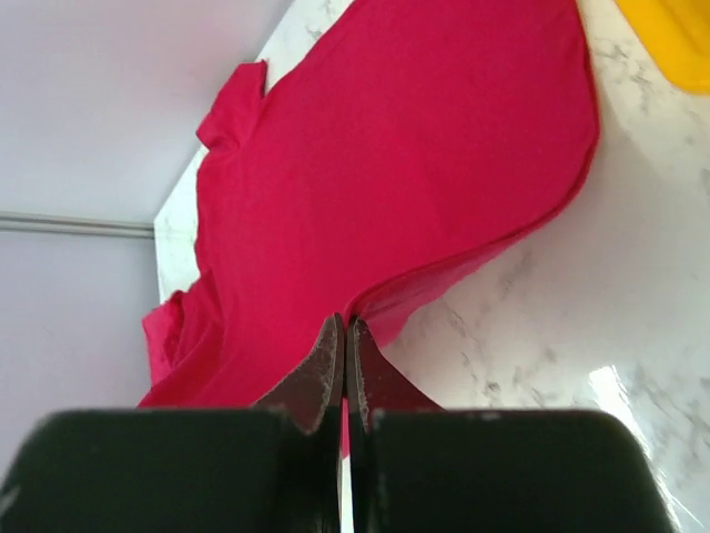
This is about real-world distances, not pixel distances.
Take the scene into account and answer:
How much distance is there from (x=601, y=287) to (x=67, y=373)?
0.912m

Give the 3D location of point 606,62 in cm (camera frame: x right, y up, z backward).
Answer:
(14.4, 11.6, -24.3)

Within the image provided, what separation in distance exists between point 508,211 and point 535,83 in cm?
8.2

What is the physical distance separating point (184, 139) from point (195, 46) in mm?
200

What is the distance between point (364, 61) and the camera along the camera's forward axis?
0.398 m

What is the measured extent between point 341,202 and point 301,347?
16.1 centimetres

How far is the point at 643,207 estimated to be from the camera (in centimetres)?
22.7

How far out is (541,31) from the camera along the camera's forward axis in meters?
0.270

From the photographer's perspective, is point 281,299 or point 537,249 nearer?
point 537,249

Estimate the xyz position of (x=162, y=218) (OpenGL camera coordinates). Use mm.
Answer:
(-402, 104, -910)

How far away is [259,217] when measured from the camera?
0.551m

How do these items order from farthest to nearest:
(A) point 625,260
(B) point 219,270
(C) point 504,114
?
(B) point 219,270 > (C) point 504,114 > (A) point 625,260

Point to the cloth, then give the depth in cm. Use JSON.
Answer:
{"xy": [409, 167], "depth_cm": 35.4}

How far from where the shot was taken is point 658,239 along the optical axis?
8.75 inches

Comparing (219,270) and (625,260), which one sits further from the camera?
(219,270)

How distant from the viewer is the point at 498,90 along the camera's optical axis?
29.2 cm

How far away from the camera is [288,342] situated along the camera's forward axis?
0.487 m

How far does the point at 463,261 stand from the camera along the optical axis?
302mm
